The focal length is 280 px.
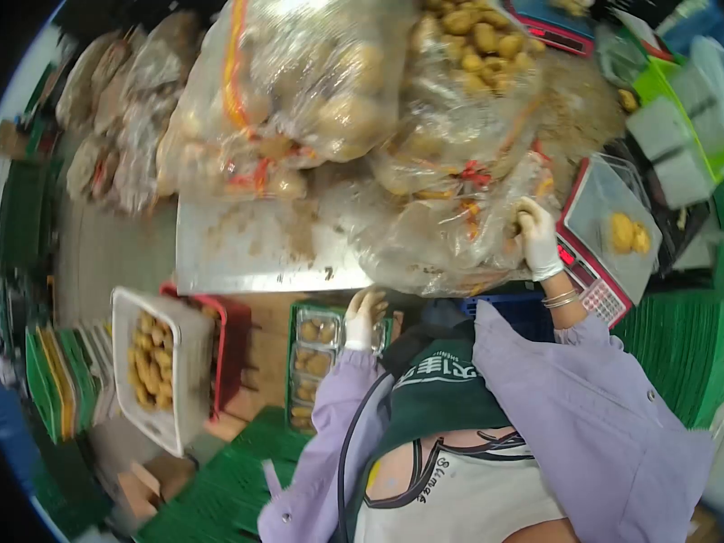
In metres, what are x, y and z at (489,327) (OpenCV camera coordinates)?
(0.189, 0.084, 0.376)

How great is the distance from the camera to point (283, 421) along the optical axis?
1089 mm

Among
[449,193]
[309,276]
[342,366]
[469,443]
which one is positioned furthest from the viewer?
[309,276]

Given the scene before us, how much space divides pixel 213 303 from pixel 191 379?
33.2 centimetres

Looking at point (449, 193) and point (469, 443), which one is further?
point (449, 193)

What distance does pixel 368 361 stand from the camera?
432 millimetres

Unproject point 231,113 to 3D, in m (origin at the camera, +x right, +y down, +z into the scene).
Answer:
(-0.158, -0.184, 0.263)

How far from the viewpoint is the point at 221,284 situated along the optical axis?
2.034ft

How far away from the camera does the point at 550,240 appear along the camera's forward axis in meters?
0.311

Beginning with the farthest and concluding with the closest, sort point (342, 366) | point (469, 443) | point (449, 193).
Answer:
1. point (449, 193)
2. point (342, 366)
3. point (469, 443)

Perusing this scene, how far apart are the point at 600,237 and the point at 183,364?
1242 millimetres

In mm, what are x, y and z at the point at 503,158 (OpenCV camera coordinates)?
(256, -211, 435)

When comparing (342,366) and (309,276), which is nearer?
(342,366)

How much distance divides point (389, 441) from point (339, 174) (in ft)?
1.700

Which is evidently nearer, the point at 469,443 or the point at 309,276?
the point at 469,443

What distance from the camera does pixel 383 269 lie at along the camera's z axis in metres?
0.525

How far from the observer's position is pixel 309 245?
594mm

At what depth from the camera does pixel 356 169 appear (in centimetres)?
57.6

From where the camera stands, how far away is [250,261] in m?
0.609

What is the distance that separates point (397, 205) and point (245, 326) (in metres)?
1.054

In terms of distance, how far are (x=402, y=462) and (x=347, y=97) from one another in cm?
37.4

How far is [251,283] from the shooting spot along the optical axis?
1.995 ft

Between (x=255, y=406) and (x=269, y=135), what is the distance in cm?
151.8
